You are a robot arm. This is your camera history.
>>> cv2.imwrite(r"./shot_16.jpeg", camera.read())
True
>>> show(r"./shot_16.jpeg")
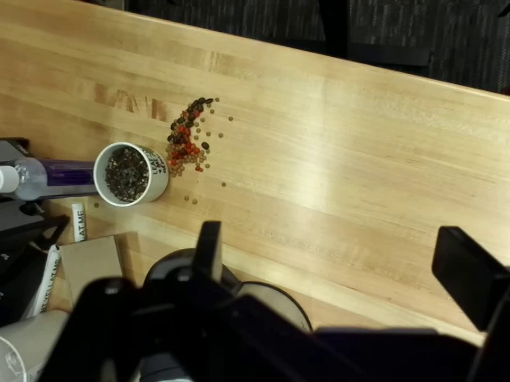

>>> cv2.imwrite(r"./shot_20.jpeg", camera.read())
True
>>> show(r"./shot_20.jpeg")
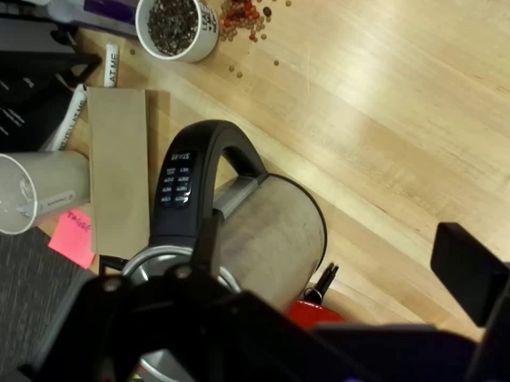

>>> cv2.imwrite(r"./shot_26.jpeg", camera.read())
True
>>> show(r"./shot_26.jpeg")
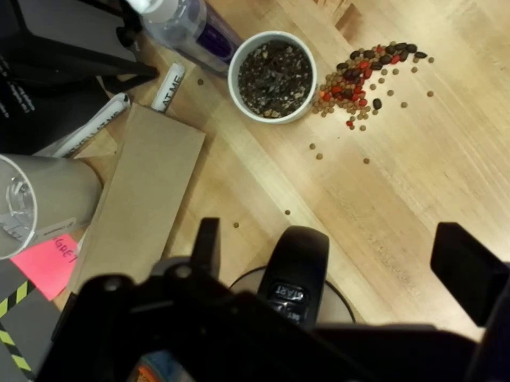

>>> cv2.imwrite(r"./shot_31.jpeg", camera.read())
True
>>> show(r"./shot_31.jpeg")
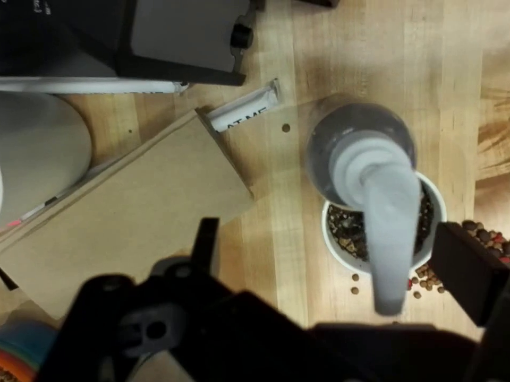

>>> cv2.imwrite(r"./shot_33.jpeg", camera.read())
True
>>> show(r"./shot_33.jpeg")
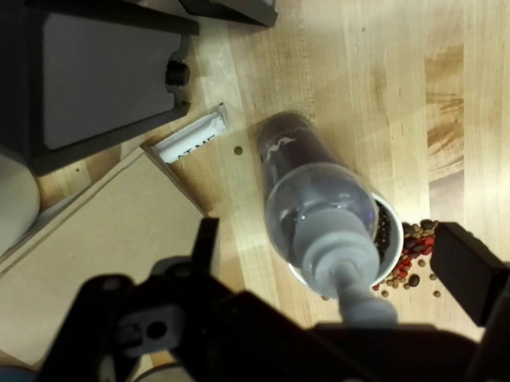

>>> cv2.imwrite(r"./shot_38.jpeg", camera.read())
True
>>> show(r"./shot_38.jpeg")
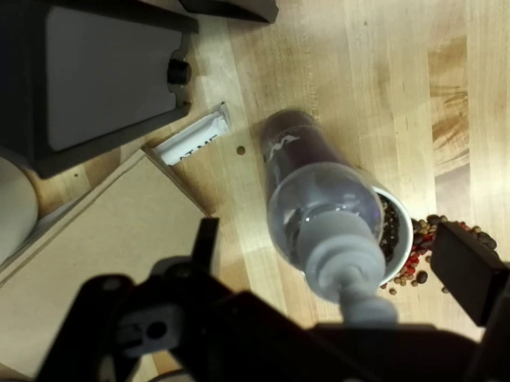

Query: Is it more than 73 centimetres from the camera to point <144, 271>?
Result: Nope.
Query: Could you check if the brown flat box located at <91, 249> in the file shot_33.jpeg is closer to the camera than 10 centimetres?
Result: Nope.
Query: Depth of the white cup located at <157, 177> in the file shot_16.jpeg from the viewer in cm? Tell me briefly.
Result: Around 49.1 centimetres.
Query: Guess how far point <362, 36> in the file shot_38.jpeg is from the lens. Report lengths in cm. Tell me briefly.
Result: I'd say 26.9 centimetres.
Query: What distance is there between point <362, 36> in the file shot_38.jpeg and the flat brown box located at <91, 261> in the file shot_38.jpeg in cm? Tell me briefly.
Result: 25.7 centimetres or so.
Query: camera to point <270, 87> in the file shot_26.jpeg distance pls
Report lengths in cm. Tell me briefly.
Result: That's 36.8 centimetres.
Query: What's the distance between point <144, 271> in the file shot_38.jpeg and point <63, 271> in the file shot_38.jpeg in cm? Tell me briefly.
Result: Around 6.1 centimetres, point to point.
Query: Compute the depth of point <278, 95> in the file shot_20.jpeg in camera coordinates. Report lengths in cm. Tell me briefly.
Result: It's about 45.6 centimetres away.
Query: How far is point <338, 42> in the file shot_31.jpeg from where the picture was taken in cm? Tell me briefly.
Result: Estimated at 28.8 centimetres.
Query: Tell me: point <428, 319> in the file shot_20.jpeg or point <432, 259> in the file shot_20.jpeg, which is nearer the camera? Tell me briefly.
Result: Point <432, 259> in the file shot_20.jpeg, I think.
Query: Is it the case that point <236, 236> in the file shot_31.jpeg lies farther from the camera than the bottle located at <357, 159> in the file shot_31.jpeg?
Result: Yep.
